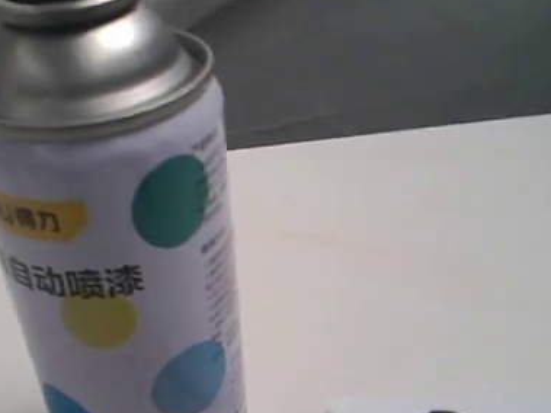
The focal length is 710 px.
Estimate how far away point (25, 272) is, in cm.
15.7
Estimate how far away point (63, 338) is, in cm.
16.5
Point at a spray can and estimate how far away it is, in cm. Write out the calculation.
Location: (109, 277)
Endpoints: (2, 268), (232, 249)
Size in the image = sqrt((232 - 2)^2 + (268 - 249)^2) = 231 px
True size: about 5.4 cm
Depth = focal length * true size / size in the image = 710 * 5.4 / 231 = 16.6 cm
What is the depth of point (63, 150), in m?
0.13
